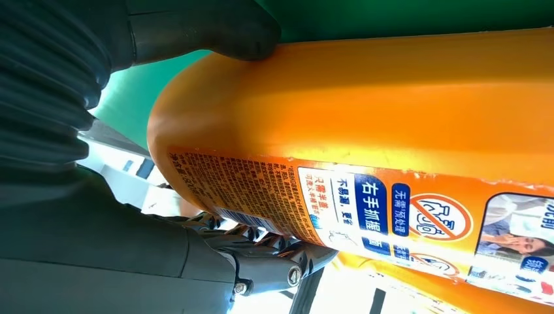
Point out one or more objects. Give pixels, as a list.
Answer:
- bottle (392, 118)

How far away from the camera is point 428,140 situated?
0.07 meters
